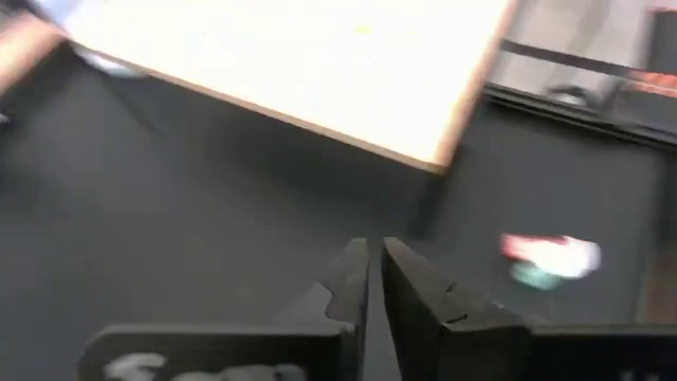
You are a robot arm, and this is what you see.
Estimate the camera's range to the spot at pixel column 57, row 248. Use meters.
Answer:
Somewhere near 0.414 meters.
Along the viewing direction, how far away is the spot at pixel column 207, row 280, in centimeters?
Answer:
Looks like 37.3 centimeters.
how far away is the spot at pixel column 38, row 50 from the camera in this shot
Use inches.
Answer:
The camera is 23.8 inches from the spot at pixel column 38, row 50.
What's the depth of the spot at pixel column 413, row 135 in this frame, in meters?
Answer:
0.256 meters, roughly.
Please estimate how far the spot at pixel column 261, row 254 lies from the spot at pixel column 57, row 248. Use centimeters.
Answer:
~26.2 centimeters
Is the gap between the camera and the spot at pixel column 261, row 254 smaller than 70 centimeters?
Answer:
Yes
